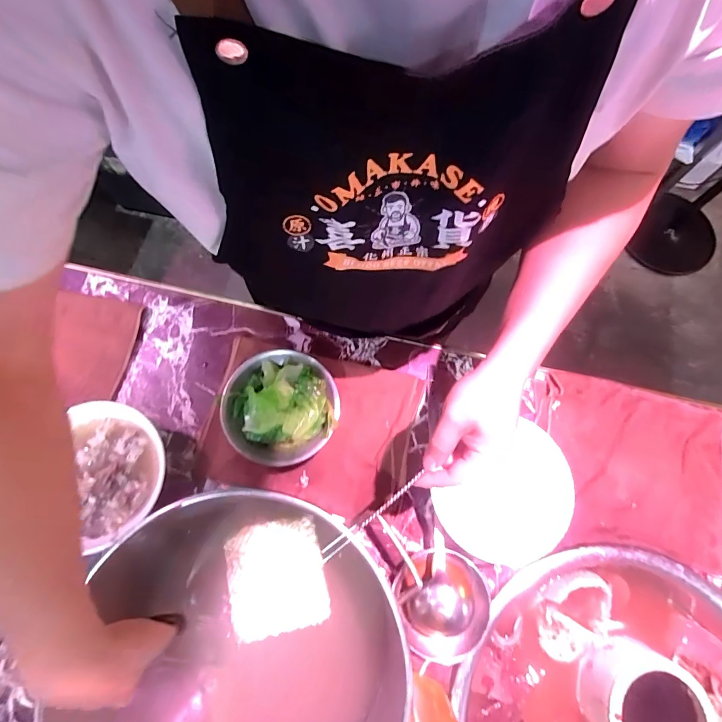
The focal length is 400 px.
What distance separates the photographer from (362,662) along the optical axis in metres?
0.52

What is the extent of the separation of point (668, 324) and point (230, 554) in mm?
1670

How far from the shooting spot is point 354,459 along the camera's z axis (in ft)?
1.84

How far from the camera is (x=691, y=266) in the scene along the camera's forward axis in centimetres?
160.5

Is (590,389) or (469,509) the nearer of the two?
(469,509)

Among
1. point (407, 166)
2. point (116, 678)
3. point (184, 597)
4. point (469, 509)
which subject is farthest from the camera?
point (184, 597)

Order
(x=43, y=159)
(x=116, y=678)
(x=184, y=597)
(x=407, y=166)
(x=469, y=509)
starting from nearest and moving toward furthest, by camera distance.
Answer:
(x=43, y=159), (x=407, y=166), (x=116, y=678), (x=469, y=509), (x=184, y=597)

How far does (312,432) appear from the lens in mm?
537

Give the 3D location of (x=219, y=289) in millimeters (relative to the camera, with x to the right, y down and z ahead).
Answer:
(-601, -304, 1700)

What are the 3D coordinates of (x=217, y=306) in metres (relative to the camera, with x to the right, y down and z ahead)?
(-0.223, -0.085, 0.626)

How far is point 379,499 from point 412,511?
0.161 feet

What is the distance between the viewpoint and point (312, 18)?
183mm

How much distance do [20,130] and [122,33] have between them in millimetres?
67

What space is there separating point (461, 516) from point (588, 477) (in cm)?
21.4

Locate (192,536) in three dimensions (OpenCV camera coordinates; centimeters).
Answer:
(-23.4, 24.5, 56.2)

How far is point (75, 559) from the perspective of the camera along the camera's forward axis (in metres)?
0.31

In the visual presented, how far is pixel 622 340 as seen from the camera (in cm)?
150.0

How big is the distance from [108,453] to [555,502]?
1.843 feet

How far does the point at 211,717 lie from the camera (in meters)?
0.50

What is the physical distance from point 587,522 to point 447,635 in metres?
0.24

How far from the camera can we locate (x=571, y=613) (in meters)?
0.56

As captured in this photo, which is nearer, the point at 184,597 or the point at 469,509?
the point at 469,509

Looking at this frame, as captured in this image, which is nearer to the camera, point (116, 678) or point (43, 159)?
point (43, 159)
